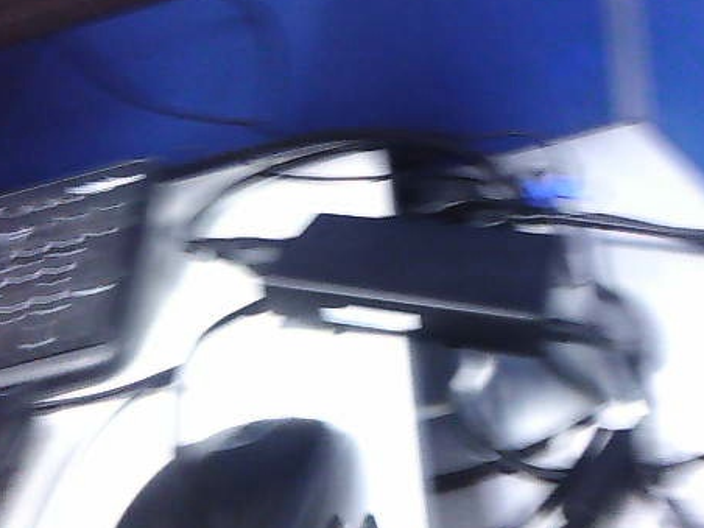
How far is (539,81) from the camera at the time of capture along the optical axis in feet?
1.750

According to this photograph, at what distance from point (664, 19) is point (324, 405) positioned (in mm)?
352

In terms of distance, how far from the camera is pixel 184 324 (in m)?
0.361

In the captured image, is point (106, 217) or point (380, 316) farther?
point (106, 217)

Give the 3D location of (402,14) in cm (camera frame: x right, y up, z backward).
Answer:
(3.6, 17.9, -50.4)

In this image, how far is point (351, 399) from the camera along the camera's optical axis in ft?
0.938

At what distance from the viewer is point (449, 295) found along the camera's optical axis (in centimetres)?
30.4

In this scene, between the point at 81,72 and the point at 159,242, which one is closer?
the point at 159,242

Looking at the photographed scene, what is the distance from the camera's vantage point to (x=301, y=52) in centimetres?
51.7

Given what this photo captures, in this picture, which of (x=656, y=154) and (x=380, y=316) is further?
(x=656, y=154)

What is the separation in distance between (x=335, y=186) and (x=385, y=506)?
0.865 feet

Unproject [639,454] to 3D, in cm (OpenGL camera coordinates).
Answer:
(9.8, -6.5, -23.7)

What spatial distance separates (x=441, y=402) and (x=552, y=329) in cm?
6.7

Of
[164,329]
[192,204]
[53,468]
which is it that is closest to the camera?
[53,468]

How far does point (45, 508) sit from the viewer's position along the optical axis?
280 mm

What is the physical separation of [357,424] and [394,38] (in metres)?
0.331

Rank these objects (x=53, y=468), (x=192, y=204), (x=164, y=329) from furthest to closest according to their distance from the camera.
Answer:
(x=192, y=204) > (x=164, y=329) > (x=53, y=468)

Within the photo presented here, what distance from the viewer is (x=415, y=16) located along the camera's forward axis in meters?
0.505

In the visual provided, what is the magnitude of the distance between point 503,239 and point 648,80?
0.865 ft

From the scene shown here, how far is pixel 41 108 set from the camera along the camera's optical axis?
0.533 meters

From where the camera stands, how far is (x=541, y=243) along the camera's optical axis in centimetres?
32.8

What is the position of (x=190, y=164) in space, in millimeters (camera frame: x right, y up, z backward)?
(-122, 76, -551)

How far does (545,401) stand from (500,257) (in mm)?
76
